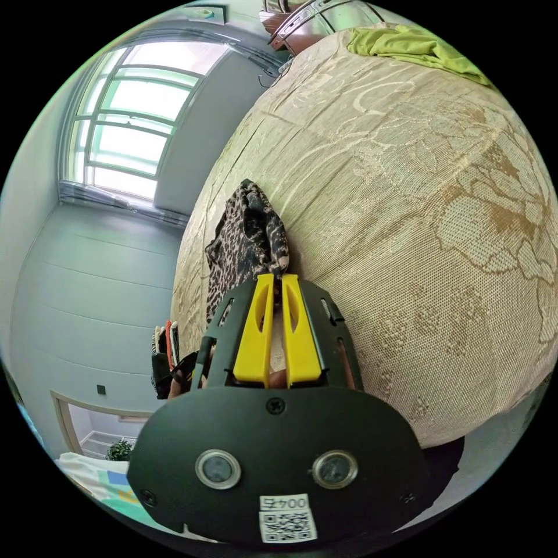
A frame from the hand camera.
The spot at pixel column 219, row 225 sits 56.3 cm from the camera.
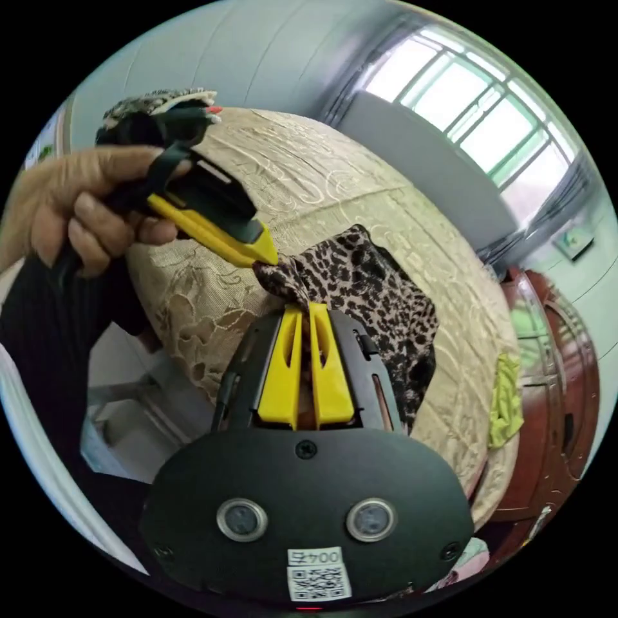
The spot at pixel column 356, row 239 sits 43.1 cm from the camera.
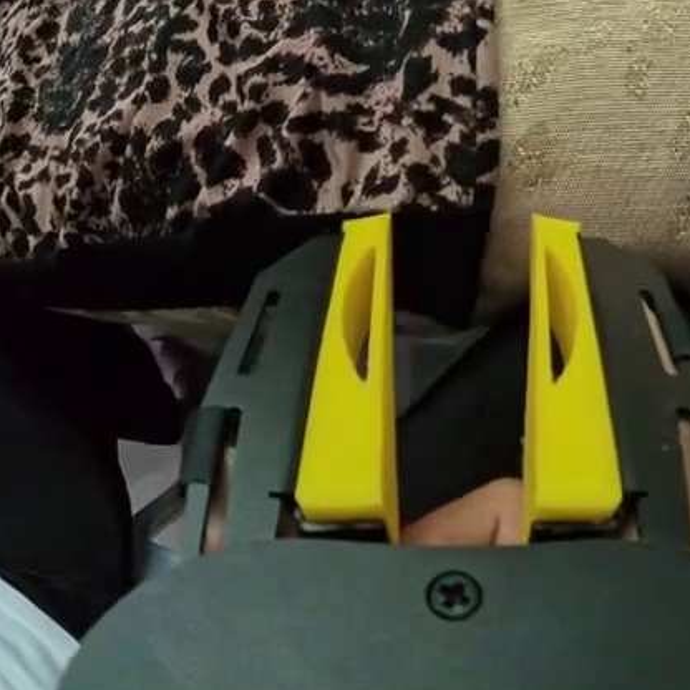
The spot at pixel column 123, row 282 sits 39.2 cm from the camera.
